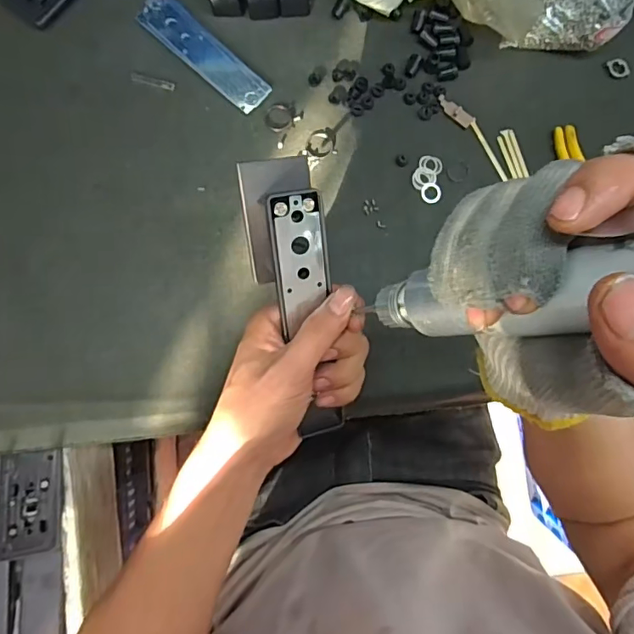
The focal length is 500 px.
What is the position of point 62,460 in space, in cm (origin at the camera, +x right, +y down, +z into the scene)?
(-21.7, 12.0, 48.5)

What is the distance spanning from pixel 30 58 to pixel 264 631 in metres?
0.537

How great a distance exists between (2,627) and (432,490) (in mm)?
402

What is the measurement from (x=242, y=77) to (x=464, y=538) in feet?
1.580

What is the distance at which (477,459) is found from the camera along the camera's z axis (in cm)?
56.6

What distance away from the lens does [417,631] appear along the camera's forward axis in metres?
0.333

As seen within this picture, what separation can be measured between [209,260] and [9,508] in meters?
0.264

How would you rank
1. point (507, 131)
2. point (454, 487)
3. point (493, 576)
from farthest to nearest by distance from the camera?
point (454, 487)
point (507, 131)
point (493, 576)

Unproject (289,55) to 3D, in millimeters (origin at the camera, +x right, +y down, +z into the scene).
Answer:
(-24, -252, 464)

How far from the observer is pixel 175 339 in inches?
17.93

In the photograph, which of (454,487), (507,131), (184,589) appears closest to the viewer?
(184,589)

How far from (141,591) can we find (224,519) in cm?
6.6

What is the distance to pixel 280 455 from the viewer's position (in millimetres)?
353

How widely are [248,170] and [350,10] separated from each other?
25.4cm

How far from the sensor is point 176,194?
18.09 inches

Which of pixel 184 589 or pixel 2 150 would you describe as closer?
pixel 184 589

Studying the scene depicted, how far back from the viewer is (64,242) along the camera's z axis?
462mm

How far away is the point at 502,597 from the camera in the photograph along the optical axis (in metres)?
0.377

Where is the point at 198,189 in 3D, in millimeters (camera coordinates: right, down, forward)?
(-103, -118, 458)

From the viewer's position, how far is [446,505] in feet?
1.783

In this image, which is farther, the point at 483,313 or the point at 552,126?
the point at 552,126

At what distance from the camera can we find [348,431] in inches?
21.77

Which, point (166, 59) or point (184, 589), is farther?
point (166, 59)
